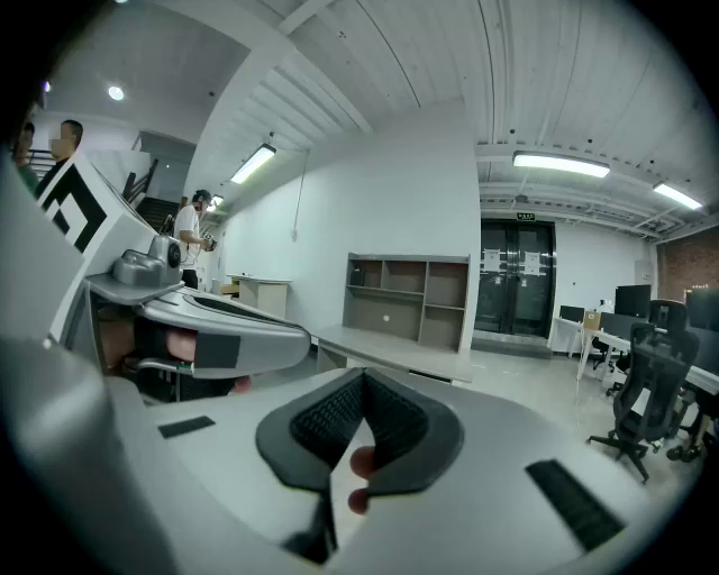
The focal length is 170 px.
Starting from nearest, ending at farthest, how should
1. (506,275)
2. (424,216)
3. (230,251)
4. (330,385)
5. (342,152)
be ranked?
(330,385)
(424,216)
(342,152)
(506,275)
(230,251)

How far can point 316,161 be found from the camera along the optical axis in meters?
1.81

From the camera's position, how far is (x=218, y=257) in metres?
3.72

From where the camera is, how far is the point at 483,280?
3.09m

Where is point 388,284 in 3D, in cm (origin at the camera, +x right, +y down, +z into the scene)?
(18.1, -0.7, 122.7)

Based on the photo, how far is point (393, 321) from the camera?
123.8 centimetres

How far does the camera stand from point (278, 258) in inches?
81.69

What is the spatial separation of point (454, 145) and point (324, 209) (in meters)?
1.35

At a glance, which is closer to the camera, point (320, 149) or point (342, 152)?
point (342, 152)

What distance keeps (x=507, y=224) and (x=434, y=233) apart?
10.260 feet

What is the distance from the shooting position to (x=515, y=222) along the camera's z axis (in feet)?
8.84

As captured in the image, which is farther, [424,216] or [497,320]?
[497,320]

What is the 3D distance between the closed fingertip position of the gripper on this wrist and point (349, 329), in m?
1.19

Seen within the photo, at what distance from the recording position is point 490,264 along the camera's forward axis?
9.871 ft

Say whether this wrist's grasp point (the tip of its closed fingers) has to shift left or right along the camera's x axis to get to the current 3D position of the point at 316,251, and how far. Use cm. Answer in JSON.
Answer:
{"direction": "left", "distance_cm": 48.2}

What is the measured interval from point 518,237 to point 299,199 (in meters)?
4.02

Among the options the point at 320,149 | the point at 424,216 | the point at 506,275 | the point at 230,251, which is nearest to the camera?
the point at 424,216

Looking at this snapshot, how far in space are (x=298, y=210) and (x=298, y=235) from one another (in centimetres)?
33.3

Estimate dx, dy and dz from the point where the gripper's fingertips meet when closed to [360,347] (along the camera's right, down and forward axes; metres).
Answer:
(-0.012, 0.295, 0.813)

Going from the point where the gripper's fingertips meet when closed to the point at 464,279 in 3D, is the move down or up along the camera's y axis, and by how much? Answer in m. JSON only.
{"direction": "up", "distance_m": 0.095}

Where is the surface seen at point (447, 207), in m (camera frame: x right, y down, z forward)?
(0.597, -0.556, 1.069)

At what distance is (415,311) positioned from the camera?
1.16 metres

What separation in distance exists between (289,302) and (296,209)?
3.791ft

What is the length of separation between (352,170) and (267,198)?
5.510ft

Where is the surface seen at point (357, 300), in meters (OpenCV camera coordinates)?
(-0.046, 0.123, 1.397)

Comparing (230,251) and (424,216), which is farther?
(230,251)

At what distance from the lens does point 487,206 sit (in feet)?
8.57
